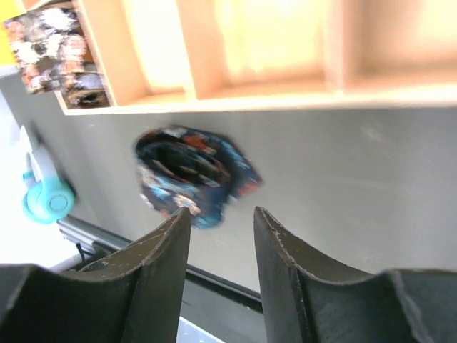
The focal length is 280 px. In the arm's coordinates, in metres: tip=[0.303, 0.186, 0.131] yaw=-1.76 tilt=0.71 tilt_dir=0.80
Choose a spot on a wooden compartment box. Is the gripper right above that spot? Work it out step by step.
Wooden compartment box: pixel (168, 55)
Going straight down, the gripper lands at: (304, 143)
Error right in the picture ≈ -0.144 m
Error up in the picture ≈ 0.058 m
Picture right, in the arm's axes = (cos(yaw), sin(yaw)) = (cos(-1.76), sin(-1.76)) = (-0.188, -0.982)
Picture up, in the arm's axes = (-sin(yaw), cos(yaw)) = (0.982, -0.188)
Move = error right · picture right + error up · picture up = -0.144 · (-0.188, -0.982) + 0.058 · (0.982, -0.188) = (0.084, 0.131) m
Target = tip + move = (0.303, 0.186) + (0.084, 0.131) = (0.387, 0.317) m
Length of the move = √(0.084² + 0.131²) = 0.156 m
Lined up (within 0.02 m)? 0.156 ≥ 0.02, so no
